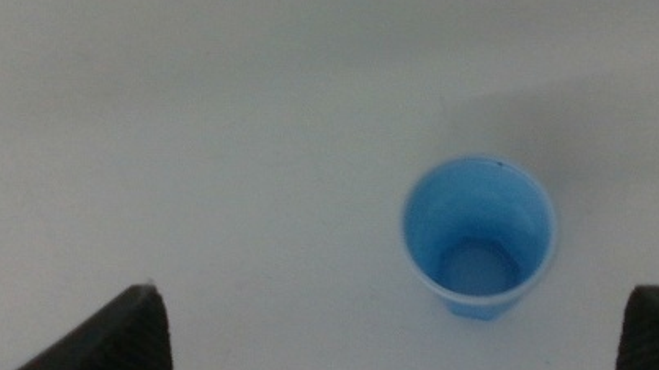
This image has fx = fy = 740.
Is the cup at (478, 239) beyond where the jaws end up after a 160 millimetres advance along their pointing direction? Yes.
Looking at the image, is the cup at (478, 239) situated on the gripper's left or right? Right.
